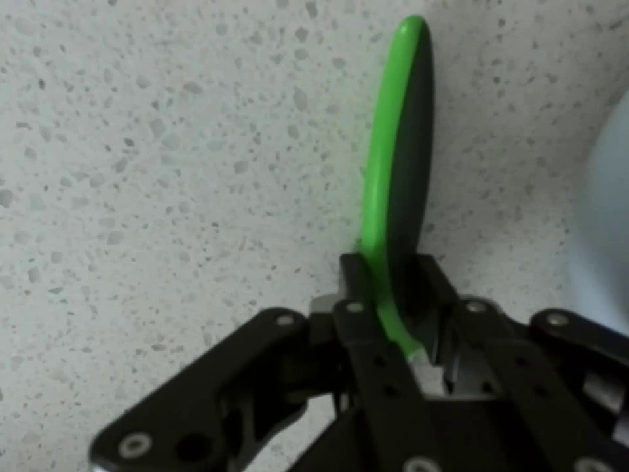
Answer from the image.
Looking through the camera, the spot at (582, 137) is about 18.0 centimetres away.
The green knife located at (382, 177) appears at a camera distance of 15.3 centimetres.
Along the camera's viewing axis, the spot at (253, 107) is 15.4 centimetres out.
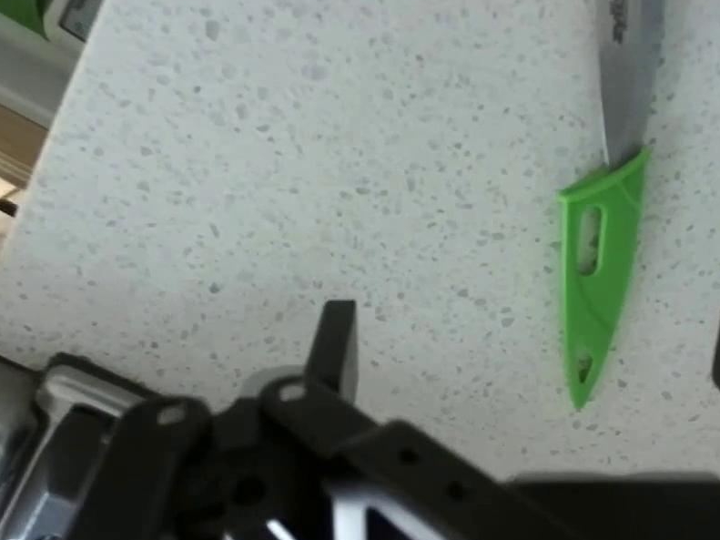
Looking through the camera, the green cover located at (600, 273) is about 23.3 centimetres away.
The spot at (543, 401) appears at a camera distance of 26.1 centimetres.
Along the camera's viewing axis, the spot at (563, 177) is 22.3 centimetres out.
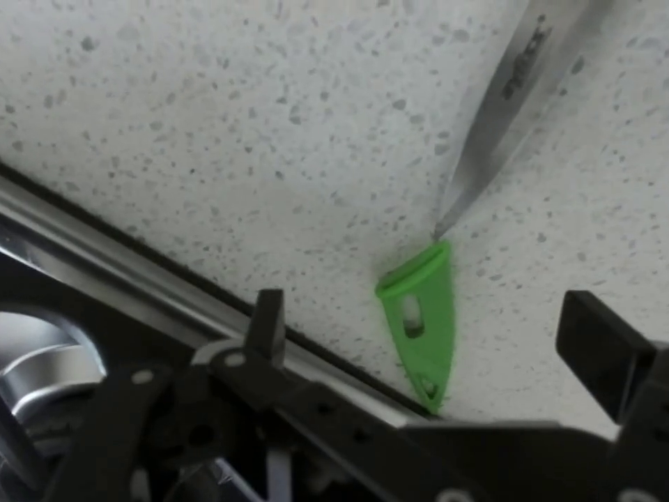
Looking through the camera, the green knife cover located at (433, 334) is about 21.1 centimetres away.
The gas cooktop located at (82, 245) appears at a camera distance of 16.9 centimetres.
Along the camera's viewing axis, the spot at (571, 459) is 8.8 centimetres out.
